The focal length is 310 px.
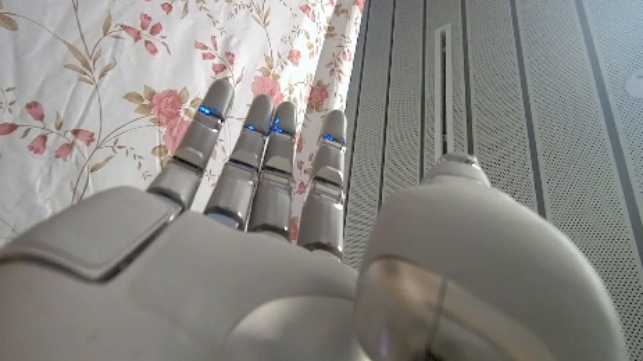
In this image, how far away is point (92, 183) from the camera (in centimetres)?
37.2

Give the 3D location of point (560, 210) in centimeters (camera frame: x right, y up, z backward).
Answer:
(71.3, -7.9, -103.5)

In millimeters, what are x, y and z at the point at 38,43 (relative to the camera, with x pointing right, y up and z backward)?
(-352, 157, -337)

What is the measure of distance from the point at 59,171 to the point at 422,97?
1452 mm

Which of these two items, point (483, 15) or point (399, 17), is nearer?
point (483, 15)

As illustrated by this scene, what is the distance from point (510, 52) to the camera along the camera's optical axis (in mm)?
1329

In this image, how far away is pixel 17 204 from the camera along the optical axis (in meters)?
0.315

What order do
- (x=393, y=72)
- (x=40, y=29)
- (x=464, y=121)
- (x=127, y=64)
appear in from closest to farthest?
(x=40, y=29), (x=127, y=64), (x=464, y=121), (x=393, y=72)

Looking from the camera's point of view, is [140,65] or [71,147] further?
[140,65]

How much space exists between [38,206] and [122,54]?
21.8 cm

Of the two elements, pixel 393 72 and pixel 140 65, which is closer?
pixel 140 65

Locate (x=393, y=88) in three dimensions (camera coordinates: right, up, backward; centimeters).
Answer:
(36.5, 44.9, -164.5)

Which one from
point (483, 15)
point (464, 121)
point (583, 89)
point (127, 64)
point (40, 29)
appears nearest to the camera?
point (40, 29)

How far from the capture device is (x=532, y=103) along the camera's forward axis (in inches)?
47.30

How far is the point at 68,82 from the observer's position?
0.359 meters

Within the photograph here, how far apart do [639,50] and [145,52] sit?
141.9cm

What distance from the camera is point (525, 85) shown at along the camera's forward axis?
4.062ft

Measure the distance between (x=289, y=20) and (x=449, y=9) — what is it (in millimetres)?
1278

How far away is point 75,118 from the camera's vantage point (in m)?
0.362

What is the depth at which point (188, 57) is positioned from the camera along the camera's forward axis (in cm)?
48.7

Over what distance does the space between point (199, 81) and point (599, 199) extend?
3.709ft

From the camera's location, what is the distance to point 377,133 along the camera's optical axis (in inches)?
62.48

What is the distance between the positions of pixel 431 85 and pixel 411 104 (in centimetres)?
11.5
